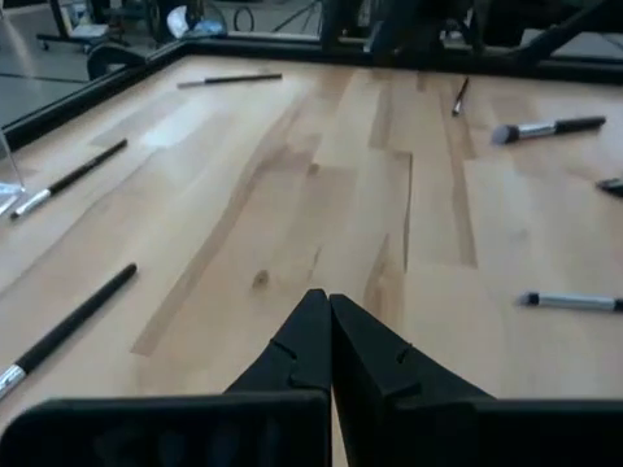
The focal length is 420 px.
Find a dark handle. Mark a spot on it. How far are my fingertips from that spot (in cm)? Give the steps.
Where the fingertips would meet: pixel (333, 310), depth ≈ 11.0 cm
Dark handle: pixel (59, 335), depth ≈ 21.1 cm
Ahead = object depth − fingertip depth = 21.1 − 11.0 = 10.1 cm
Right of the fingertips ≈ -12.9 cm
Down from the fingertips ≈ 3.1 cm
Total distance = √(ahead² + right² + down²) = √(10.1² + (-12.9)² + 3.1²) = 16.7 cm
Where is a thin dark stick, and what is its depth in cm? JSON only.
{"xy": [26, 363], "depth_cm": 19.6}
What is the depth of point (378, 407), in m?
0.064
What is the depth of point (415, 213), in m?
0.309
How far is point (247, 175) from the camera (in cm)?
35.3
